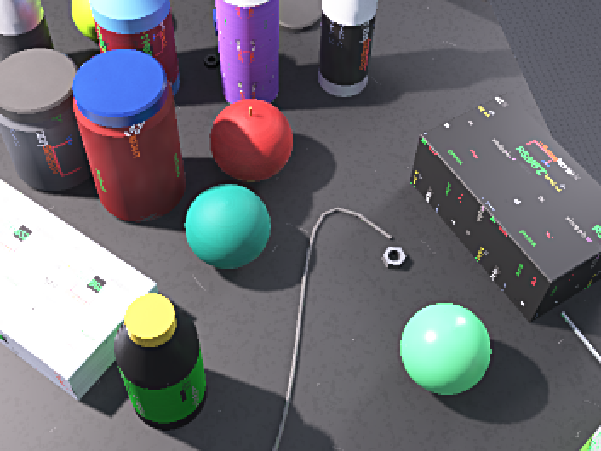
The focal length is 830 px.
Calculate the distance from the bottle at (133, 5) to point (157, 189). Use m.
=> roughly 0.152 metres
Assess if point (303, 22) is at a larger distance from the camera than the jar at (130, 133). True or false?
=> true
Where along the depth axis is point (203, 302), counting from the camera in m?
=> roughly 0.661 metres
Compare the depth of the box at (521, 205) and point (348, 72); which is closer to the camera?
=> the box at (521, 205)
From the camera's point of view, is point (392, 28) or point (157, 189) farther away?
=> point (392, 28)
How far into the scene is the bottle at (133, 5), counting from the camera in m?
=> roughly 0.672 metres
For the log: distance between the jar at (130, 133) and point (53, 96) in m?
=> roughly 0.082 metres
